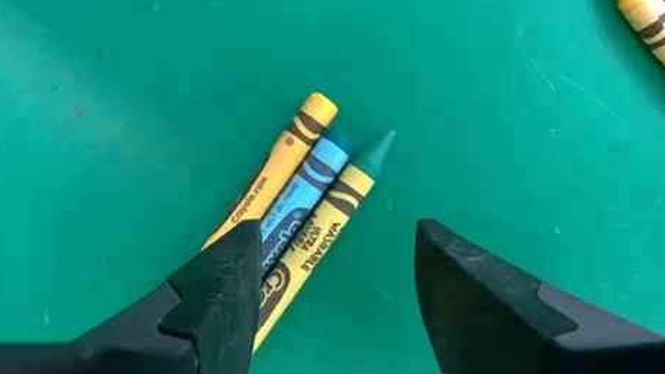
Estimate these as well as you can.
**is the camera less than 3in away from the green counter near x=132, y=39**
no

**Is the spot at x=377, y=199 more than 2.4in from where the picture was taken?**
yes

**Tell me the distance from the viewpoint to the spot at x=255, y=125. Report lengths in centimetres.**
12.8

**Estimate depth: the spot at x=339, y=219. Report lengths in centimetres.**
12.2

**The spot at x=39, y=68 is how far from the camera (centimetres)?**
12.7

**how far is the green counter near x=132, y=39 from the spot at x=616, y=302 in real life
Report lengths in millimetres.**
148

